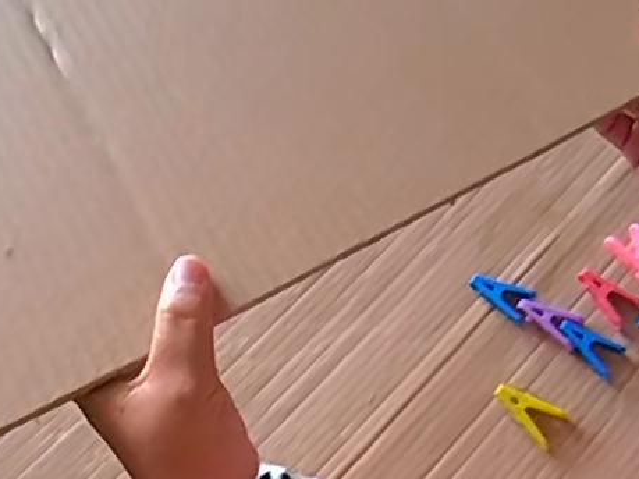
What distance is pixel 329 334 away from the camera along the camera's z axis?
0.634 metres

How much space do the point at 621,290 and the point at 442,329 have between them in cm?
14.8

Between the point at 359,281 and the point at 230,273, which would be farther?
the point at 359,281

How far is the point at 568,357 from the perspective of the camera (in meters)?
0.611

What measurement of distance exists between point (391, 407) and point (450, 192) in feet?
0.913

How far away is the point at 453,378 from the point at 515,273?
0.343 feet

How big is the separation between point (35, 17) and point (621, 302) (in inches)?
18.73

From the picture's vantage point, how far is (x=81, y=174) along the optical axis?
366mm

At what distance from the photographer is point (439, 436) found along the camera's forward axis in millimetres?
601

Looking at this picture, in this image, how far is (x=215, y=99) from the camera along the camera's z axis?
388 mm

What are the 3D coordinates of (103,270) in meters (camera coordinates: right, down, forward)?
(-0.095, 0.014, 0.352)

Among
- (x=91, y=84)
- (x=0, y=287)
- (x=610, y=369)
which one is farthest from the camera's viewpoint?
(x=610, y=369)

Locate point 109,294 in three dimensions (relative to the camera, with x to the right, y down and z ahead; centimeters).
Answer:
(-9.1, 2.4, 34.8)

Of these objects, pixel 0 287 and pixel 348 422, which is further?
pixel 348 422

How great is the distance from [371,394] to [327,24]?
12.34 inches

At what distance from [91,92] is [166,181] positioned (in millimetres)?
59

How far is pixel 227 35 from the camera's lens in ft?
1.318

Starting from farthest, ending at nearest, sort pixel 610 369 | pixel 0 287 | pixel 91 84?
1. pixel 610 369
2. pixel 91 84
3. pixel 0 287

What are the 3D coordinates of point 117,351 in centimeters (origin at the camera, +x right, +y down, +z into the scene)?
(-8.6, 4.8, 33.9)

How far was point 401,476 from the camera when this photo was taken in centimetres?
59.3

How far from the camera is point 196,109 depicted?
1.266ft

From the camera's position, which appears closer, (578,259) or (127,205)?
(127,205)

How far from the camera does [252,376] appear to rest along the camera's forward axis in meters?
0.625
